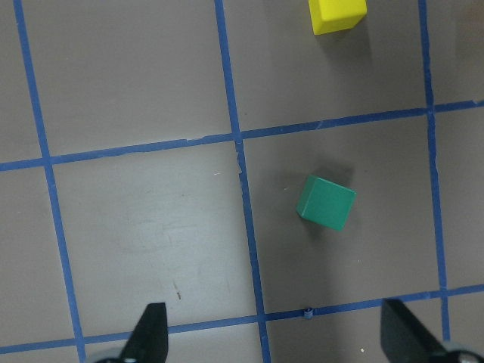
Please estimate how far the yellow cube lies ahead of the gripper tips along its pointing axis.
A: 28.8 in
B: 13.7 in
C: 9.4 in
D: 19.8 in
C
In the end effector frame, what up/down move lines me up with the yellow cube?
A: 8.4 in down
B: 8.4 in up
B
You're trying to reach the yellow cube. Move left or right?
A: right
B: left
A
